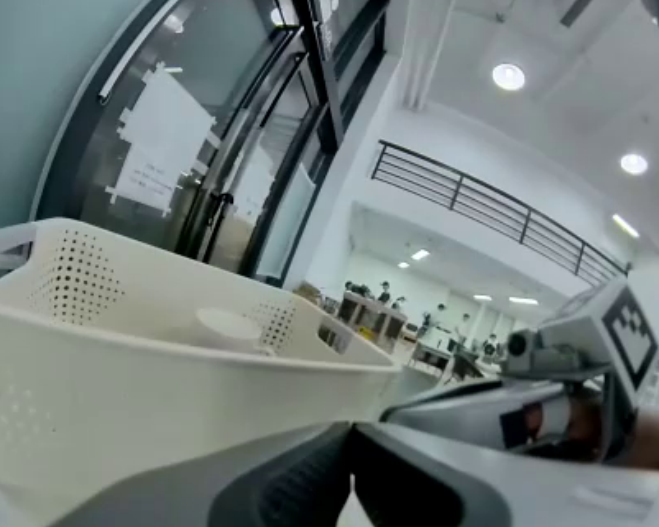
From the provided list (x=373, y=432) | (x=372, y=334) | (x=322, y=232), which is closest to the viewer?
(x=373, y=432)

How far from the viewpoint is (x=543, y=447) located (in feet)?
0.296

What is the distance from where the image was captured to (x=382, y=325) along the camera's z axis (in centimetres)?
202.6

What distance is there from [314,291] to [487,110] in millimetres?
4970

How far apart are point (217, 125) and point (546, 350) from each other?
1.640m

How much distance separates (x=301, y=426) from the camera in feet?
0.562

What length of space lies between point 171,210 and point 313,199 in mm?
2277

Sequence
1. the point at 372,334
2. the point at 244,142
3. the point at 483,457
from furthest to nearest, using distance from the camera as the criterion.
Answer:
the point at 372,334 → the point at 244,142 → the point at 483,457

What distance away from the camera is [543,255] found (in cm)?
389.5

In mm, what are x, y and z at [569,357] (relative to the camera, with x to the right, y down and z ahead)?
(152, 55, 109)

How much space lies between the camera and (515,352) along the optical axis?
0.503 ft

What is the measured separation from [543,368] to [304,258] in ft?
10.361

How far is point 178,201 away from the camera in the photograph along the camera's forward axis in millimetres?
1242

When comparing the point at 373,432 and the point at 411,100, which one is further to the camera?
the point at 411,100

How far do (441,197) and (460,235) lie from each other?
811mm

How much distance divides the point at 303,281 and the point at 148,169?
236.4 cm

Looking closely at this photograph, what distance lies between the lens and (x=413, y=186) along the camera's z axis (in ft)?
14.671

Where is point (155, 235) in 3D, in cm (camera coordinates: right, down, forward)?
(-89.9, -16.6, 115.9)

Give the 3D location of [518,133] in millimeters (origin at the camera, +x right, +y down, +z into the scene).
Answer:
(3861, -2874, 4172)

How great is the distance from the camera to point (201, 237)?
1.502 meters

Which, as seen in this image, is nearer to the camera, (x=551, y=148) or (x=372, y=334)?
(x=372, y=334)

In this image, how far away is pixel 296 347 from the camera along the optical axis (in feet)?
1.225

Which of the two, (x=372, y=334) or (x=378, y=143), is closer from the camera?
(x=372, y=334)
